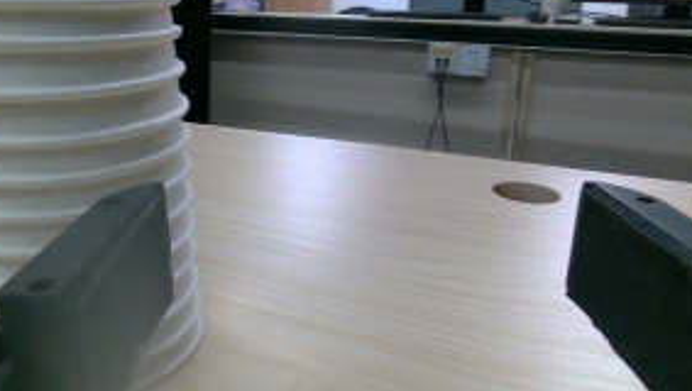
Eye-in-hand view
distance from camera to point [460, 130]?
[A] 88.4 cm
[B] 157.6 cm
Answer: B
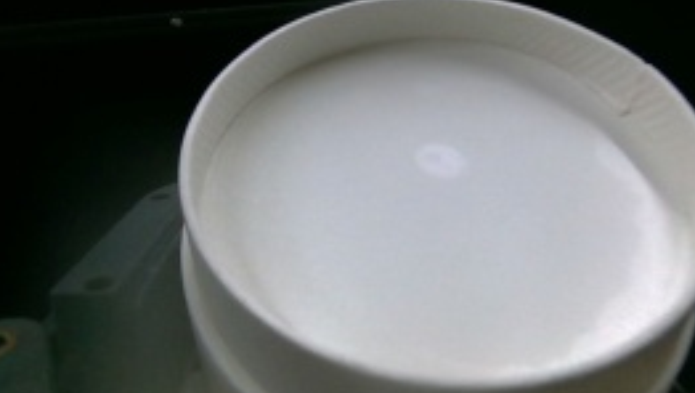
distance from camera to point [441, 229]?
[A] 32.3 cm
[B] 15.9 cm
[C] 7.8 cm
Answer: C
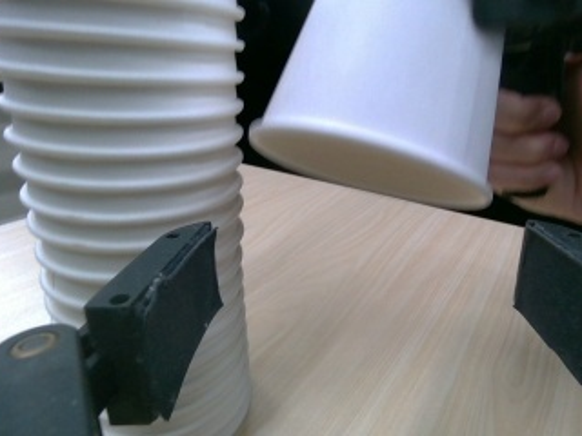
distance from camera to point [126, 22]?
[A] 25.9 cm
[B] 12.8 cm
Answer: B
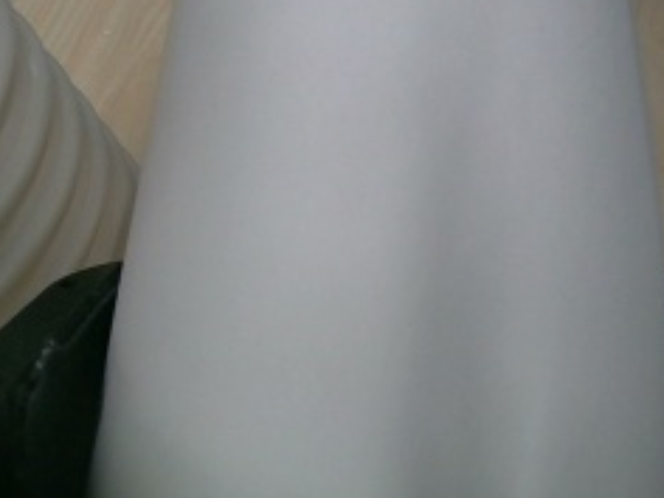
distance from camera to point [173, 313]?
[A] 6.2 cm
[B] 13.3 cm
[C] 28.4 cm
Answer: A
